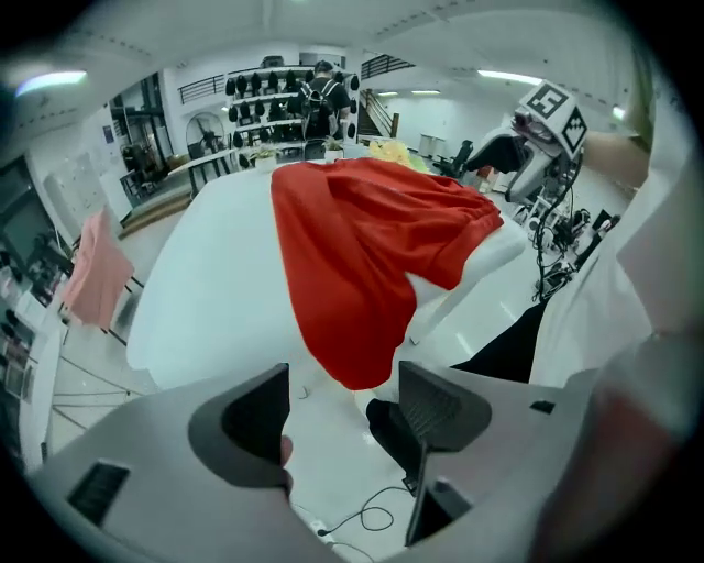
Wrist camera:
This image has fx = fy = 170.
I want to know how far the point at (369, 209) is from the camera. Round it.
The depth is 25 centimeters.

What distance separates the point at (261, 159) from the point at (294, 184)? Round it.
My estimate is 26 centimeters.

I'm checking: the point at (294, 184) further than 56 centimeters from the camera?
No.

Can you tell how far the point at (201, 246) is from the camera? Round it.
Looks like 19 centimeters.

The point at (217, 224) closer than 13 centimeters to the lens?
No.

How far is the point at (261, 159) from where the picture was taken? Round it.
37 centimeters or so.

